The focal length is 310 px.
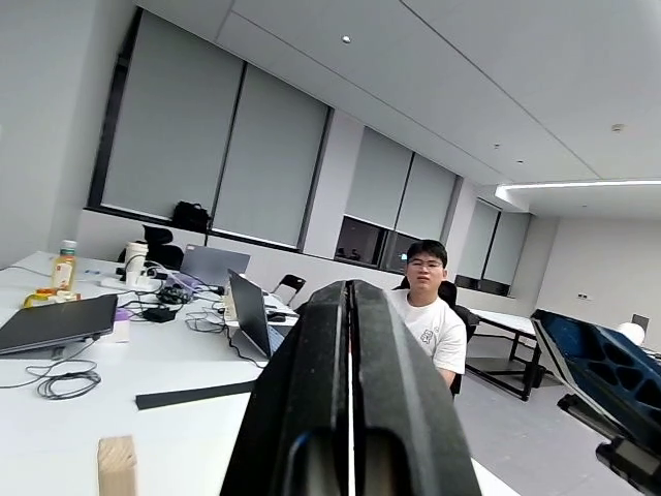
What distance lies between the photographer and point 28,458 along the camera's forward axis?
42.6 centimetres

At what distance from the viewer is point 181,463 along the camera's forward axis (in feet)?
1.62

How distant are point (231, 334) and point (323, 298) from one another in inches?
42.58

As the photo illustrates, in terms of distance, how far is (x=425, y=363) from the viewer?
65 millimetres

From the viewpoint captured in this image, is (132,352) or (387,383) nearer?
(387,383)

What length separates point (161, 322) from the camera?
1043 millimetres

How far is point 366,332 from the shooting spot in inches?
2.72

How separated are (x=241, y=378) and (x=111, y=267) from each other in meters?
1.22

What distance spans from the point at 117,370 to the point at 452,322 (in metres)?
1.16

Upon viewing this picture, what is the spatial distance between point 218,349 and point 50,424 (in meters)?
0.45

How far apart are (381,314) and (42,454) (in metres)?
0.62

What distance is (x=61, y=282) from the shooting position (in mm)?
1017

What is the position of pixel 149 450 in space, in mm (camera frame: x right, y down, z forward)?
(-309, 291, 503)

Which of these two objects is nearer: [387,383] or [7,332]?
[387,383]

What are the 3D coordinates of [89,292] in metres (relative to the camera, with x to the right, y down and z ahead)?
(-0.906, 0.087, 1.126)

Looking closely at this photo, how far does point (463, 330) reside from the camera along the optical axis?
133.6cm

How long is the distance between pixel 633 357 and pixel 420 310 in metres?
1.24

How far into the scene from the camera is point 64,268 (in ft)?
3.38

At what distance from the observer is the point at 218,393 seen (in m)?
0.71

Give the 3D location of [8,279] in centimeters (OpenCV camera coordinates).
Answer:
(-115.6, 3.8, 107.6)
